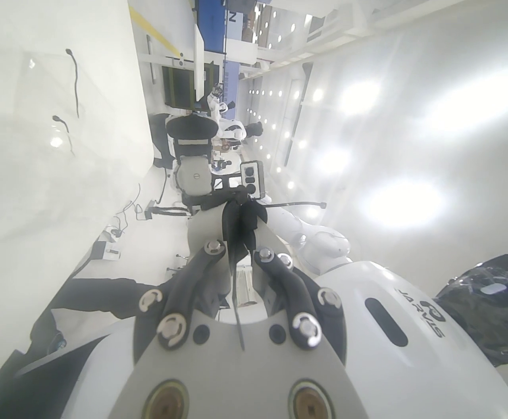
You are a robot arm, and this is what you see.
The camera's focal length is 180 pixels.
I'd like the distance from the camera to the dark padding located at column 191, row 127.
Roughly 19.2 cm
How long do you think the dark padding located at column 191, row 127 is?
Roughly 5.5 cm
